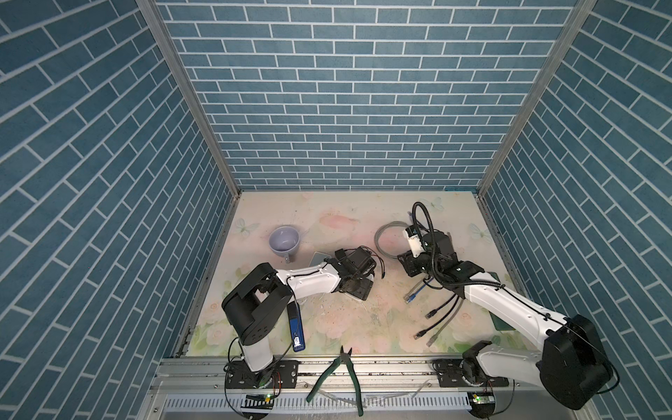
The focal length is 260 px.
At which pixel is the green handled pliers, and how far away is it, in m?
(344, 356), 0.780 m
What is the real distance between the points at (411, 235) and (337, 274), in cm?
26.0
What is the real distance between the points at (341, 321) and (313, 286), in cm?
34.8
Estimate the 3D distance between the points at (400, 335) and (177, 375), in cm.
68.3
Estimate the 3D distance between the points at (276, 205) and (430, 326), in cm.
80.6
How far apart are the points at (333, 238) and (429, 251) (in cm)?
48.9
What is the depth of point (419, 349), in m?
0.803
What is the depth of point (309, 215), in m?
1.158
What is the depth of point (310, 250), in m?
1.023
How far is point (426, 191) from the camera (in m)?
1.283
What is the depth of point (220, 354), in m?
0.793
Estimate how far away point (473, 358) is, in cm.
65.8
